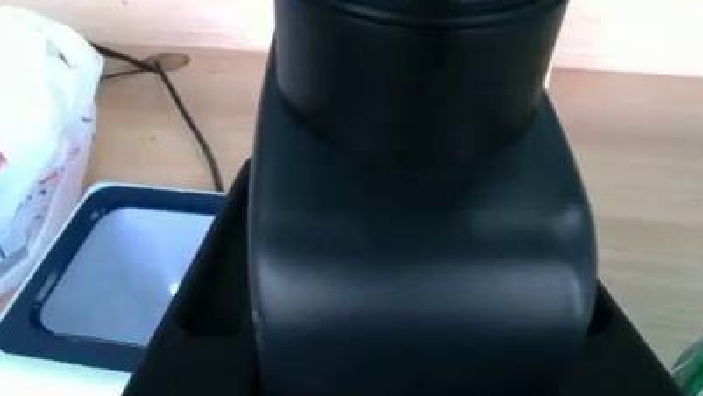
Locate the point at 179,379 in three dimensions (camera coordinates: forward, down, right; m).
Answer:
(0.074, 0.023, -0.022)

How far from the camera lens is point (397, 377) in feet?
0.22

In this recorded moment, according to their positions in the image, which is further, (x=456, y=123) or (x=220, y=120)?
(x=220, y=120)

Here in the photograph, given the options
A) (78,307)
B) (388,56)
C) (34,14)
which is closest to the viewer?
(388,56)

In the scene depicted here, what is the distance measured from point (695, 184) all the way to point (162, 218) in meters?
0.34

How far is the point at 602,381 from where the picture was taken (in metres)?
0.08

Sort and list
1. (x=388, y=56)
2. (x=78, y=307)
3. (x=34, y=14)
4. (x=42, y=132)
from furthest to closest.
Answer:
(x=34, y=14), (x=42, y=132), (x=78, y=307), (x=388, y=56)

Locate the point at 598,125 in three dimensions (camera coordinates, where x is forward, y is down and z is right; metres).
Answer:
(0.449, -0.056, 0.189)

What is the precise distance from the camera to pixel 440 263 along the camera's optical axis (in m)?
0.06

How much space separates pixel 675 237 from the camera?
1.142 ft

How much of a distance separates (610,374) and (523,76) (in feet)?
0.14

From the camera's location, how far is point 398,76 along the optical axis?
0.201 ft

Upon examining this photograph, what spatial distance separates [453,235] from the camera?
0.06m

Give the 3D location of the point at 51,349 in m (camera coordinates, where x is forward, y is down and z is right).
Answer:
(0.207, 0.055, -0.108)

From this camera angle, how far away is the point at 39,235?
1.067ft

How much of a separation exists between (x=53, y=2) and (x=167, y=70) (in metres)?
0.17

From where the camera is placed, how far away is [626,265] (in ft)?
1.08

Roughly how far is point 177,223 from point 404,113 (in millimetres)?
207

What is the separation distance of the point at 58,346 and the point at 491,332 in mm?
192

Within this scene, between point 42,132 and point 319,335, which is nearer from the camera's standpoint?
point 319,335

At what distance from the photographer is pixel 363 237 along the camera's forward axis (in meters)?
0.06

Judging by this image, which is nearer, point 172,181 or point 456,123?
point 456,123

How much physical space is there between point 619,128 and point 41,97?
0.42 meters
